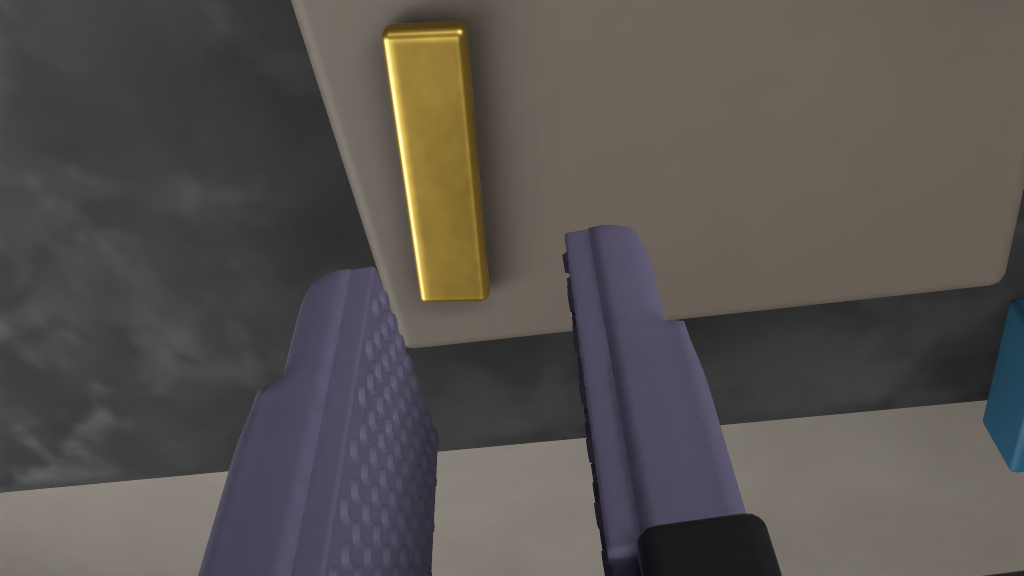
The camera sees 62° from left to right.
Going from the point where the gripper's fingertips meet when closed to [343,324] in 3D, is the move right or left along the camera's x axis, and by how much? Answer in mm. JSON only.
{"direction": "left", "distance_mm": 19}

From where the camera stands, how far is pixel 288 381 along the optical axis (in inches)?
4.07

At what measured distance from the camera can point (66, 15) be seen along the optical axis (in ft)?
0.716

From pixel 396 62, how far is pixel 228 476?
110 millimetres

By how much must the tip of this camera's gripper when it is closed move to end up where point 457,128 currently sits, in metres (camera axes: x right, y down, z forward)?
(-0.009, -0.044, 0.058)

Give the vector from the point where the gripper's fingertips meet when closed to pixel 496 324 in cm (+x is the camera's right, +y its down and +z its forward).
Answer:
(-0.2, 0.1, 9.9)

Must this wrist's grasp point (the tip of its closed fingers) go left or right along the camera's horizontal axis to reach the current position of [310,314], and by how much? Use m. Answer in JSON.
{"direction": "left", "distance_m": 0.024}

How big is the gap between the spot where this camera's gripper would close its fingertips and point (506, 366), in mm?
156

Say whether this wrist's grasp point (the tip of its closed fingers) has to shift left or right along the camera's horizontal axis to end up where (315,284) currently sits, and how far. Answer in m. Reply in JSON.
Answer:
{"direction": "left", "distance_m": 0.025}

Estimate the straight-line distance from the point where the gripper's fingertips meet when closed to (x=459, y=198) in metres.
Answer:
0.076

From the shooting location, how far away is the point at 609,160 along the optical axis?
0.199 m

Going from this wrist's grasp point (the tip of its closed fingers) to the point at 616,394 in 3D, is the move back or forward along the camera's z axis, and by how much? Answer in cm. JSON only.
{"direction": "back", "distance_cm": 3.9}

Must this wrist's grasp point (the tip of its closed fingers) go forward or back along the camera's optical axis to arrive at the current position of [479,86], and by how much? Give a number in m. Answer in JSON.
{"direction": "forward", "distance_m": 0.058}

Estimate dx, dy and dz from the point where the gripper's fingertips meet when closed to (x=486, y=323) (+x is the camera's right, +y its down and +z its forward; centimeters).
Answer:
(-0.4, 0.1, 9.9)

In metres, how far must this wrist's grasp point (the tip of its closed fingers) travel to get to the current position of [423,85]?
0.075

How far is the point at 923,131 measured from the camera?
19.3 cm

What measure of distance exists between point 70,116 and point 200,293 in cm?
6.5

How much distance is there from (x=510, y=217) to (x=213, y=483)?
53.83 inches

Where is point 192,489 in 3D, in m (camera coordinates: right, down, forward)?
(-0.540, 0.340, 1.445)

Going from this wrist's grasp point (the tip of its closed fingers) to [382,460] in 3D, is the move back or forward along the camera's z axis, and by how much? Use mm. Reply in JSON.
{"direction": "back", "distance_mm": 23}
